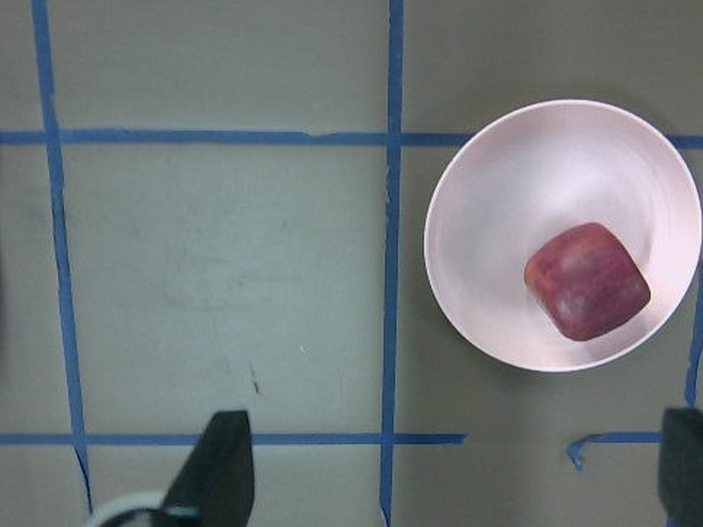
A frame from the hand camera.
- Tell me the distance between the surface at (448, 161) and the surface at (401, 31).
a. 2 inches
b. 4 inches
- b.
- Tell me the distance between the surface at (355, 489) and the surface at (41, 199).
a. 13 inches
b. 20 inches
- a.
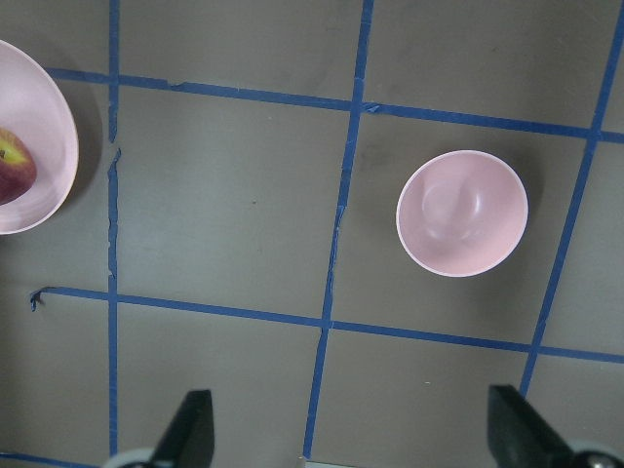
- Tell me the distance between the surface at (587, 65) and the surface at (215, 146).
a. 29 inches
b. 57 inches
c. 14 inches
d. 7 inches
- c.
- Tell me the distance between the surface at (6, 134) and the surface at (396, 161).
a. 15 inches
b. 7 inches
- a.
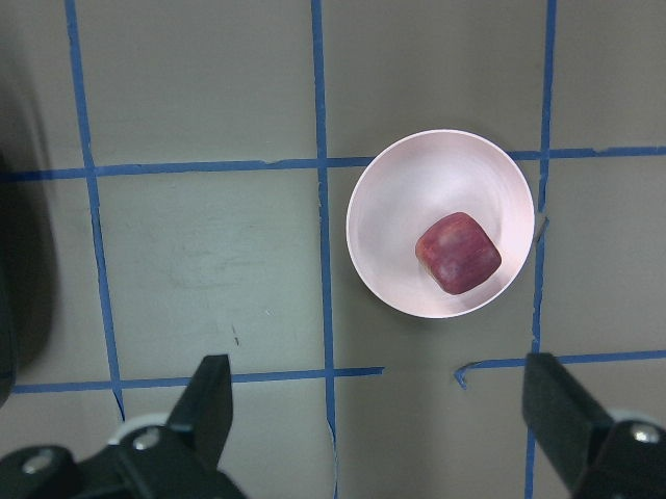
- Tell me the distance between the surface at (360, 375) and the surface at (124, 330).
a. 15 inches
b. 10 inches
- b.
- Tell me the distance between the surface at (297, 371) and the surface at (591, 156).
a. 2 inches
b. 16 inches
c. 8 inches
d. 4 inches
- b.
